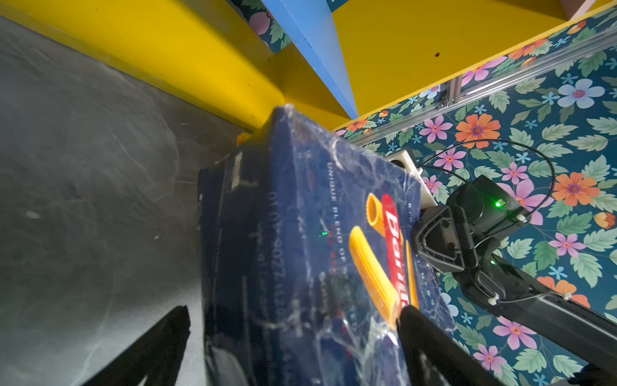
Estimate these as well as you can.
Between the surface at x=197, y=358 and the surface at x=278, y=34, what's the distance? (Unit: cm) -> It comes to 56.5 centimeters.
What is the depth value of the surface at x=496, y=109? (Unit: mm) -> Estimated at 734 millimeters.
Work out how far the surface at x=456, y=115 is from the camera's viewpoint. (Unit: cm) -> Roughly 79.8 centimeters.
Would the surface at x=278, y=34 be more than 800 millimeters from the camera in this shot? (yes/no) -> No
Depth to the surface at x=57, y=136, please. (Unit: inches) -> It's about 5.7 inches away.
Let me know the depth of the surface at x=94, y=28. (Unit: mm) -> Maybe 170 millimeters.
